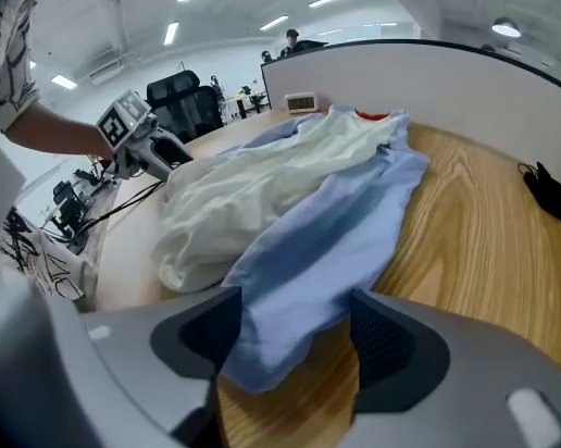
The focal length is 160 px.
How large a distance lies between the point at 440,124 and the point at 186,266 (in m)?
0.639

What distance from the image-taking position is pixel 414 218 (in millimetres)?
147

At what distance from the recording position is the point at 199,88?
2.814 ft

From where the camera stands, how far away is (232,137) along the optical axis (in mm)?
497

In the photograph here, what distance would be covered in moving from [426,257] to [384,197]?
2.72 inches

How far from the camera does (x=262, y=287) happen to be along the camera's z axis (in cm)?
10.8

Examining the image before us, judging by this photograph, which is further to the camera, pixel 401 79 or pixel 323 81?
pixel 323 81

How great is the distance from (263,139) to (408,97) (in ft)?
1.503

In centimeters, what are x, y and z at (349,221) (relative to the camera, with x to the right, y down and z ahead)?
(5.6, -0.2, 12.7)

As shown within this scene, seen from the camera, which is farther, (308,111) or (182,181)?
(308,111)

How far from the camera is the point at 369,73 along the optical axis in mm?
353

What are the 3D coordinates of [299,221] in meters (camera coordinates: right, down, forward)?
(0.013, -0.002, 0.116)

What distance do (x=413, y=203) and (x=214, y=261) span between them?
208mm

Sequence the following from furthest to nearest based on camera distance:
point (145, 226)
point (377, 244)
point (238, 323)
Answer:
point (145, 226) → point (377, 244) → point (238, 323)

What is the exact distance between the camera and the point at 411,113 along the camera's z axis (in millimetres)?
343

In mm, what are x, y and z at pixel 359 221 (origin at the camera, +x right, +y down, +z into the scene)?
(65, -2, 126)

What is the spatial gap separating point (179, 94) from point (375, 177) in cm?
129.1

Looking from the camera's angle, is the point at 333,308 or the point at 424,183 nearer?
the point at 333,308

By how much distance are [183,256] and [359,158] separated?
18.1cm

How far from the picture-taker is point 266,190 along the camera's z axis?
130 millimetres

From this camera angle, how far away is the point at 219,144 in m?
0.477

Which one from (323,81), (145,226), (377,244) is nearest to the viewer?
(377,244)

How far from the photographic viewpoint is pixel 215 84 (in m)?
3.701
